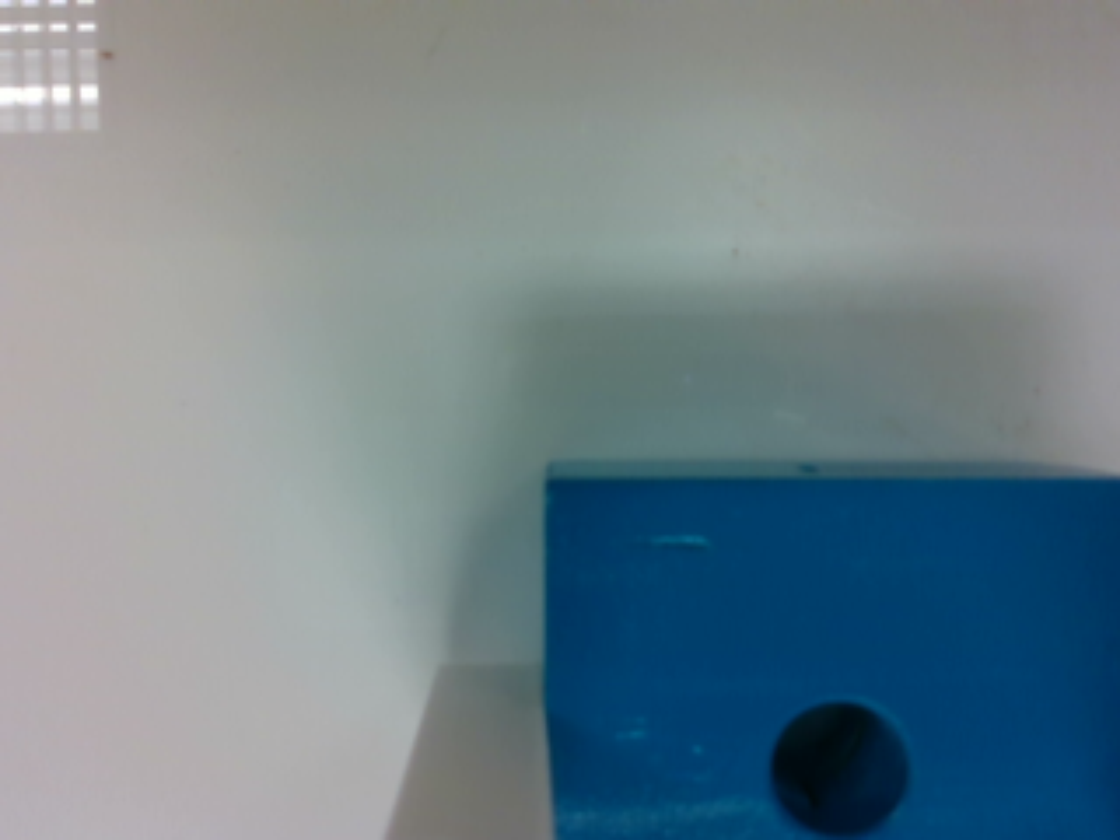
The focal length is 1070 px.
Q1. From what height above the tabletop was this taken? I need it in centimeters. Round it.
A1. 15 centimeters.

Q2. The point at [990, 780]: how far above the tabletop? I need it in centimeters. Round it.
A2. 4 centimeters.

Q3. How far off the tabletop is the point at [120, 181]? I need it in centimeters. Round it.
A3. 0 centimeters.

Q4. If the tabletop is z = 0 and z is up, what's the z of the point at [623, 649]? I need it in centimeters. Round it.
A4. 4 centimeters.

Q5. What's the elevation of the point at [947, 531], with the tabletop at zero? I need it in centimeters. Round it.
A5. 4 centimeters.

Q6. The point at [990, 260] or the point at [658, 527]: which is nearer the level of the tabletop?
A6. The point at [990, 260].

